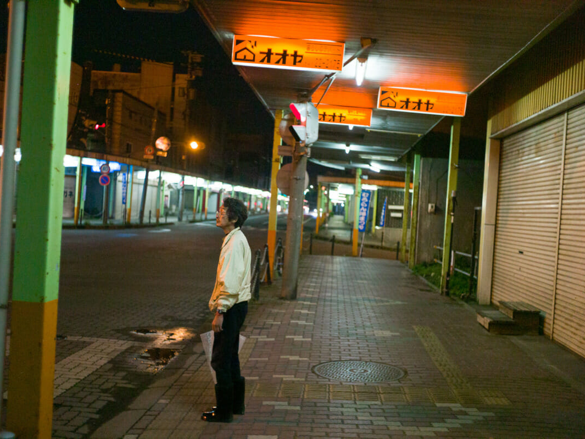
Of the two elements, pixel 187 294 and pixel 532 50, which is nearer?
pixel 532 50

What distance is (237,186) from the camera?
66.9 m

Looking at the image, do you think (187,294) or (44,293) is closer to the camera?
(44,293)

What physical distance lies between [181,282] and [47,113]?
1003cm

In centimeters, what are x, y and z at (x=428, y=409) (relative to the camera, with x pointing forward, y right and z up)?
(508, 130, -182)

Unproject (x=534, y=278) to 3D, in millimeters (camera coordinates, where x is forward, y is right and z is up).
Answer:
(8998, 4099, -1004)

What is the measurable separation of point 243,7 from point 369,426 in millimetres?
5579

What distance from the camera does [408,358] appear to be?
694 cm

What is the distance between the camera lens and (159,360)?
21.8 feet

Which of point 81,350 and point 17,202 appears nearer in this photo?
point 17,202

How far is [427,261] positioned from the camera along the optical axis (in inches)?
723

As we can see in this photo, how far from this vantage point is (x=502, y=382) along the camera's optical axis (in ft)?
19.8

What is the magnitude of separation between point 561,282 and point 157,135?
1831 inches

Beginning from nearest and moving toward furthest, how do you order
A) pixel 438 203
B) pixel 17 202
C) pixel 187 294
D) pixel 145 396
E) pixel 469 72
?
pixel 17 202 < pixel 145 396 < pixel 469 72 < pixel 187 294 < pixel 438 203

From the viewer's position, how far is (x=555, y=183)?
8500mm

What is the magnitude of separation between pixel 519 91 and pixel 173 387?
802 centimetres

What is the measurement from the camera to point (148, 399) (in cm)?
511

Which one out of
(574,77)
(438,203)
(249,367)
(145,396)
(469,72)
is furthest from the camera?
(438,203)

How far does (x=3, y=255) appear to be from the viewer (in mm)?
3421

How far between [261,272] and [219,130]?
6173cm

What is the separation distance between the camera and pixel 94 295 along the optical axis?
1065 centimetres

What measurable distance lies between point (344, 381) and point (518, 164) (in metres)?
6.51

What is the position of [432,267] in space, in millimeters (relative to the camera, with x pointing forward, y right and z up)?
(17017, 4502, -1537)
